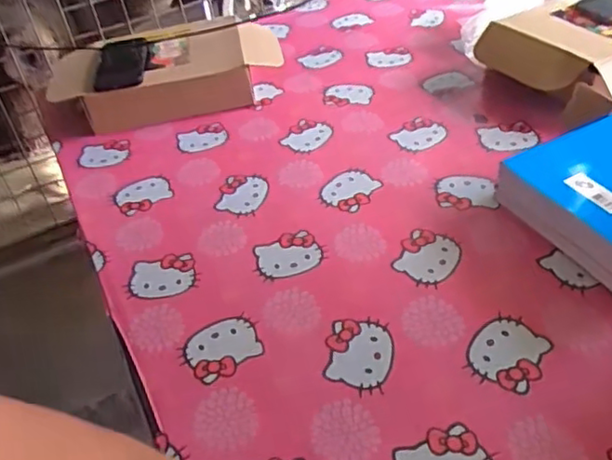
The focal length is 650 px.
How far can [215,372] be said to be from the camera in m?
0.67

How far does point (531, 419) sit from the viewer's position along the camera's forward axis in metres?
0.58

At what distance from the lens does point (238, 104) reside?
107.4cm

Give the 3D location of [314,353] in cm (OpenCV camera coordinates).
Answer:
(0.9, 12.7, 66.8)

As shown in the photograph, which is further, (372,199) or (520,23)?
(520,23)

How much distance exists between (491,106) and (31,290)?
1.09 meters

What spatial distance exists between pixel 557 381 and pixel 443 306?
0.459 feet

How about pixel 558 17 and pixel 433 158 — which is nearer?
pixel 433 158

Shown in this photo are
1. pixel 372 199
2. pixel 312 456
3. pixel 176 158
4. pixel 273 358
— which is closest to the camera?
pixel 312 456

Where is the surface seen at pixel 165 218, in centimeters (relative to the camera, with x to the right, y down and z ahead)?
(-19.0, -1.6, 87.2)

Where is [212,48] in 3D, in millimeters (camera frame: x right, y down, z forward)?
(-161, -312, 1117)

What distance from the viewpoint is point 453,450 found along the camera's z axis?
57.2cm

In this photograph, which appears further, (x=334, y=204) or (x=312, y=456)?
(x=334, y=204)

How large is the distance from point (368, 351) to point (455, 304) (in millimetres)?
114

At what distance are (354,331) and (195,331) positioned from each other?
17.3cm

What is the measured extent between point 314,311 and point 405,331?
0.332 ft

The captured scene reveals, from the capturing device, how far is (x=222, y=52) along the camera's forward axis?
1106 mm

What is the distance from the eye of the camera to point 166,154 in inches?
39.73

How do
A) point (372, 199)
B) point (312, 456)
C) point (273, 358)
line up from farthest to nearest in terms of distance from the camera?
point (372, 199), point (273, 358), point (312, 456)

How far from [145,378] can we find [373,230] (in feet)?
1.07

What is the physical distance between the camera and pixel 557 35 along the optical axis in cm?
101.4

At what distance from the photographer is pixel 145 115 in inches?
42.32

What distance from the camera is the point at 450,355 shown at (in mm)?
648
